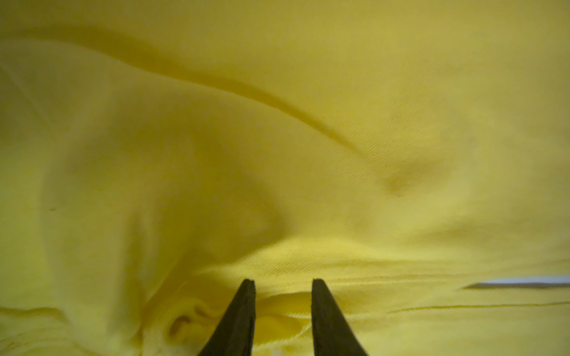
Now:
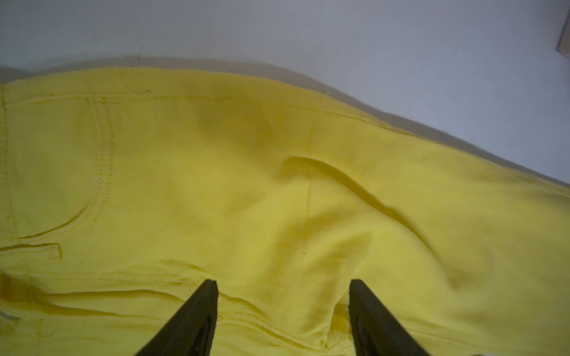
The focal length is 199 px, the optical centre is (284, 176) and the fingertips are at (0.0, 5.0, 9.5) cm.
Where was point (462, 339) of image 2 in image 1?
[436, 272]
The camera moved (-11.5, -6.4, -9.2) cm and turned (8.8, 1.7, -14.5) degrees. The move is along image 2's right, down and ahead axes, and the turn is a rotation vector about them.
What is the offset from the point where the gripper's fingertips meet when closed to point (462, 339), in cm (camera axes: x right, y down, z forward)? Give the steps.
Match in image 1: (436, 272)
Lens distortion: small
With the camera's turn undone = (436, 272) rotated by (-8.8, -1.7, 14.5) degrees = (408, 349)
Parallax in x = 408 - 462 = -54 px
Pixels from centre = 408 - 284 = 124 px
Depth = (focal length * move right - pixels from centre * move ahead) / parallax = (199 * (-11.5) - 124 * (-9.2)) / (-54) = (-2288.5 - (-1140.8)) / (-54) = -1147.7 / (-54) = 21.3 cm
Right of the camera ~ 19.2 cm
Down from the camera ~ 16.4 cm
Offset = (right, down, depth) - fingertips = (19.2, 16.4, 21.3) - (0.0, 5.0, 9.5) = (19.2, 11.4, 11.8) cm
Between the fingers? no
